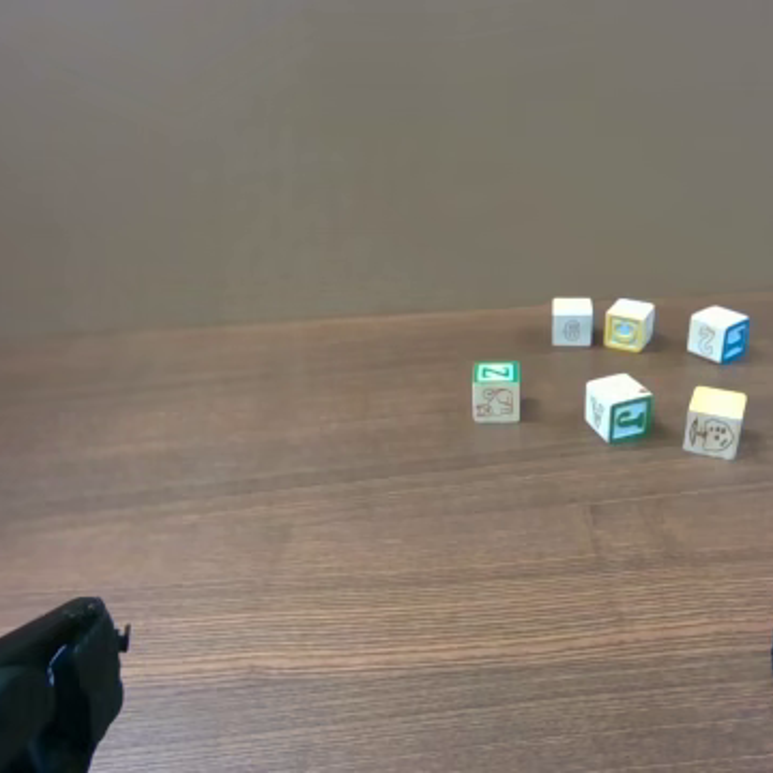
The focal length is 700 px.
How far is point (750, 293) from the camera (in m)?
0.627
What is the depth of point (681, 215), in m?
0.600
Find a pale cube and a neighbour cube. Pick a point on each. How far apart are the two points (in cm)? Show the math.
Pale cube: pixel (718, 406), depth ≈ 40.9 cm
Neighbour cube: pixel (617, 396), depth ≈ 42.8 cm
Difference in the image plane ≈ 5.6 cm
Depth difference = 42.8 − 40.9 = 1.9 cm
Straight-line distance = √(difference in the image plane² + depth difference²) = √(5.6² + 1.9²) = 5.9 cm
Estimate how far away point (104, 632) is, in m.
0.093
